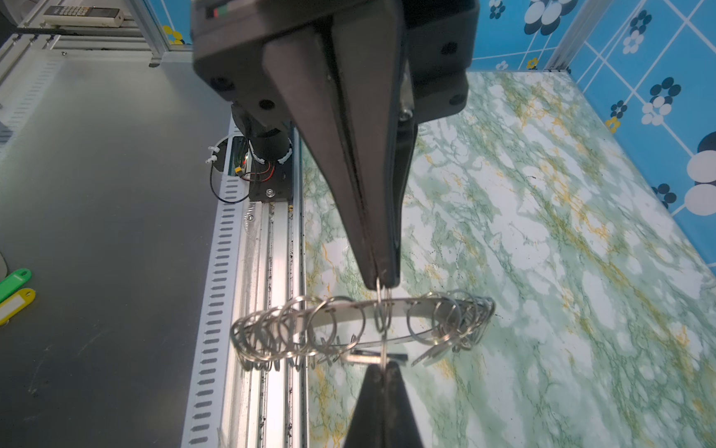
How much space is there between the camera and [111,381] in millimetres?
353

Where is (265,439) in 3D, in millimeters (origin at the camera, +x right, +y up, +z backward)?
(-104, -231, -333)

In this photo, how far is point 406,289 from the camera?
1.366 ft

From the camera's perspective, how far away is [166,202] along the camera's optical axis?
0.468 metres

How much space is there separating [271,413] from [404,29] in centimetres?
39.0

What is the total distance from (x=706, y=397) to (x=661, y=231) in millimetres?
263

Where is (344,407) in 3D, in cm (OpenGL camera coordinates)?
(-0.3, -4.4, -7.3)

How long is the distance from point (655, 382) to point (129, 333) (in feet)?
2.331

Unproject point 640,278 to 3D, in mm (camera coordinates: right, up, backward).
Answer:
(478, -86, -436)

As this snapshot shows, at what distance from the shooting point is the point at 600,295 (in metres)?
0.420

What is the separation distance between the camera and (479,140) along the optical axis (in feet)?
1.867

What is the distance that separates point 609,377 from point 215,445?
1.673 ft

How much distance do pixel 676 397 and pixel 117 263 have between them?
0.798m

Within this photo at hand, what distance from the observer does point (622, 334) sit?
0.393 meters

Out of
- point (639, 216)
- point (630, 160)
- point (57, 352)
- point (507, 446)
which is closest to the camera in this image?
point (507, 446)

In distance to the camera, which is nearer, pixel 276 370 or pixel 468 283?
pixel 276 370

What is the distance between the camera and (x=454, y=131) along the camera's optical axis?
578mm

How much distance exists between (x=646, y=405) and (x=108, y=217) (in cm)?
80.7

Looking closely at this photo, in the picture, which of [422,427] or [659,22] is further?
[659,22]

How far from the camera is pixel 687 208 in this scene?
0.498m

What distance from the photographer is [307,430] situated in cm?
33.7

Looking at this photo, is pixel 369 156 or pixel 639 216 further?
pixel 639 216

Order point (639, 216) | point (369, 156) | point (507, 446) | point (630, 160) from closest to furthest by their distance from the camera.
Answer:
point (369, 156) → point (507, 446) → point (639, 216) → point (630, 160)
